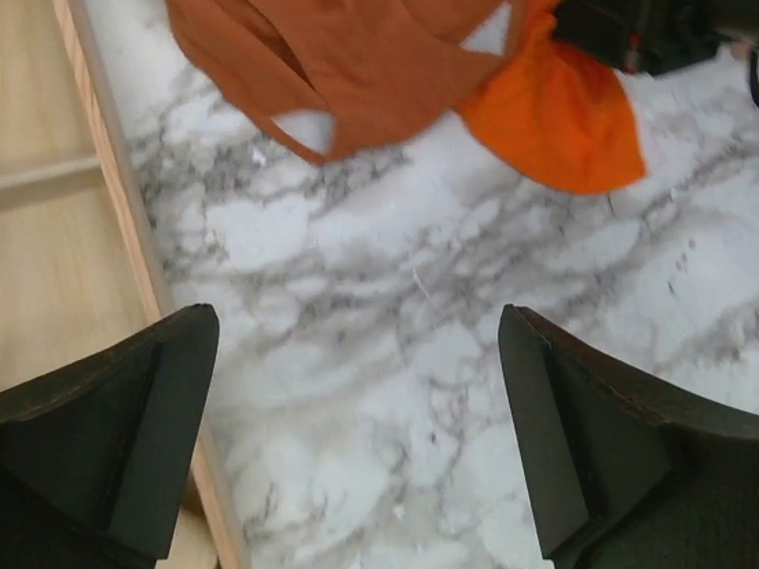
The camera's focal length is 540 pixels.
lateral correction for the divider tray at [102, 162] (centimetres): 12 to the left
